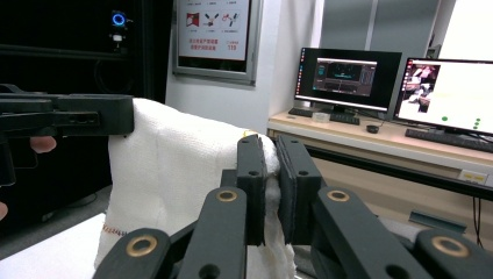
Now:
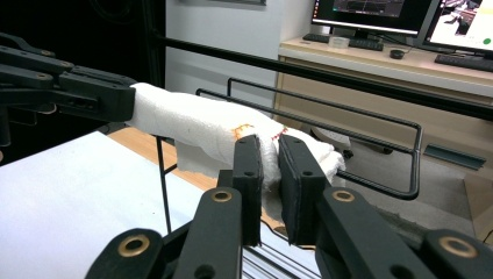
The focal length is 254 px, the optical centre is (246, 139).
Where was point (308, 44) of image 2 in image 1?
[294, 119]
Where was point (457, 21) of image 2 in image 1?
[418, 102]
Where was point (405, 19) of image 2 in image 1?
[375, 98]
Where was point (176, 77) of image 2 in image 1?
hidden
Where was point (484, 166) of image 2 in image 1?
[466, 232]
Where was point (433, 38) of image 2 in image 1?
[400, 115]
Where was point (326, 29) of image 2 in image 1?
[307, 103]
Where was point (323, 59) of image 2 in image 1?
[309, 133]
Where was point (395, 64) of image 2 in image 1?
[372, 138]
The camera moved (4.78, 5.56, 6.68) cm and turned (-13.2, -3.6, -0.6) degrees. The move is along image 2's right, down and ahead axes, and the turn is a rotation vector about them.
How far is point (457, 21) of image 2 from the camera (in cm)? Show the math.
Match in image 1: (418, 102)
Lens distortion: small
Corrected for the turn = (418, 102) rotated by (13.2, 3.6, 0.6) degrees = (455, 38)
Shift in y = 38 − 21 = 17 px
Pixels from centre = 38 − 139 = -101 px
Depth = (focal length × move down − pixels from centre × move ahead) / shift = (254 × 5.56 − (-101) × 6.68) / 17 = (1412.24 − (-674.68)) / 17 = 2086.92 / 17 = 122.8 cm
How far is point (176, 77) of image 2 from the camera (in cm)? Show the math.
Match in image 1: hidden, so can't triangulate
Estimated depth ≈ 187.8 cm
